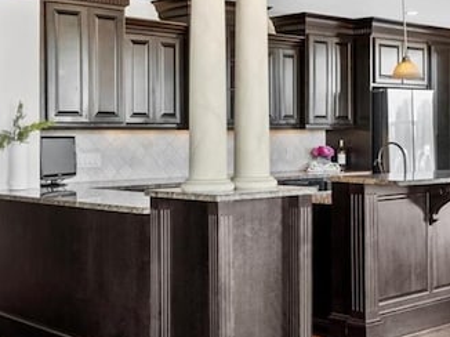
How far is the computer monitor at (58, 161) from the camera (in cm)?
574.6
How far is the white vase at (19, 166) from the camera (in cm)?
541.0
